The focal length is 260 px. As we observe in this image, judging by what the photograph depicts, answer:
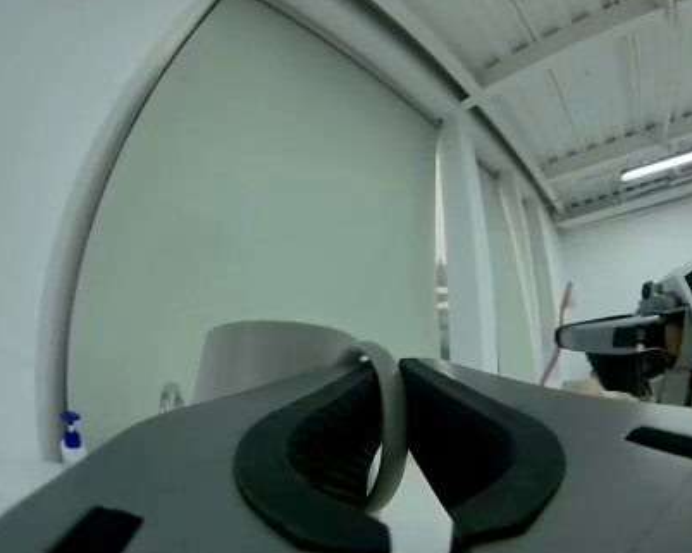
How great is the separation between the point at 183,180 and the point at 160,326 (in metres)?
0.40

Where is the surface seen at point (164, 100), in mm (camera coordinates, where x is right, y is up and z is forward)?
(-581, 507, 617)

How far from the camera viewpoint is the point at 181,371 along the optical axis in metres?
0.64

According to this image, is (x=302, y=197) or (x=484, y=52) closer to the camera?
(x=302, y=197)

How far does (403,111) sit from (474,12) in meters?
0.81

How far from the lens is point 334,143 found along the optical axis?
1027mm

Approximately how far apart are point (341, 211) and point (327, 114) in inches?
17.98

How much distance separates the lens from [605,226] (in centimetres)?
286.7

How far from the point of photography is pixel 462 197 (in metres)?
1.46

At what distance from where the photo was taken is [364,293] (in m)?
1.04

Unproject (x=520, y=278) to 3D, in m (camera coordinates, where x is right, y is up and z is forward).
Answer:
(1.546, -0.058, 2.017)

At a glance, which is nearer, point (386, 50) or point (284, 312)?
point (284, 312)

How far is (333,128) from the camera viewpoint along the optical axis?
102.9cm

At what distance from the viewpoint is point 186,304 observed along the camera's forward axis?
66.1cm

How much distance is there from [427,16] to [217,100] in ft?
4.62

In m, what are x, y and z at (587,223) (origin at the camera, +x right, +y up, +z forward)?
(3.873, 0.730, 3.066)

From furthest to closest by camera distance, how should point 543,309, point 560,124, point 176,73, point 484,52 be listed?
1. point 543,309
2. point 560,124
3. point 484,52
4. point 176,73

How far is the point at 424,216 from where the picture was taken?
4.495 feet

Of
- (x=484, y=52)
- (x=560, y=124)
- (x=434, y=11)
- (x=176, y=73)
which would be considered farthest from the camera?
(x=560, y=124)

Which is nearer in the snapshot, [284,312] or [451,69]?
[284,312]

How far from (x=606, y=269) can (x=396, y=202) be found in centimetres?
401.8

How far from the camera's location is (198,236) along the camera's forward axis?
69.1cm

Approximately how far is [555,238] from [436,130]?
2.97 meters
